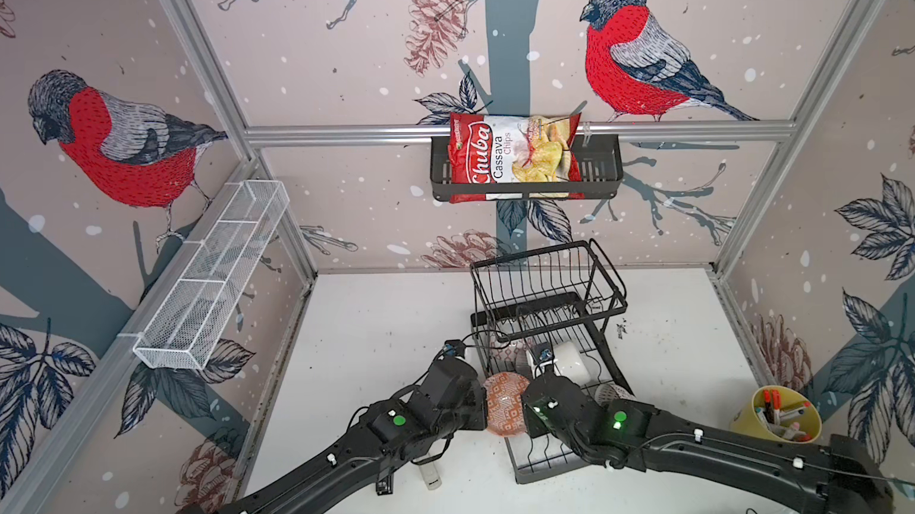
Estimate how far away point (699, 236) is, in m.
1.200
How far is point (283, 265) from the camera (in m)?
1.154
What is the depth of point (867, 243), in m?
0.771
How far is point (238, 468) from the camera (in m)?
0.928
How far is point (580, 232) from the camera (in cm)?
119.6
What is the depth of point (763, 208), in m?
1.091
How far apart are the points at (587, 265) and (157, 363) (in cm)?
79.3
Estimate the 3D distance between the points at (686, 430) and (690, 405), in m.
0.500
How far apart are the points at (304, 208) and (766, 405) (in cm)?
113.5
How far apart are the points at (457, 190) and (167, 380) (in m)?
0.641
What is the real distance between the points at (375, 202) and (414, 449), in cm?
75.1
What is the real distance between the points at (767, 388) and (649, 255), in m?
0.537
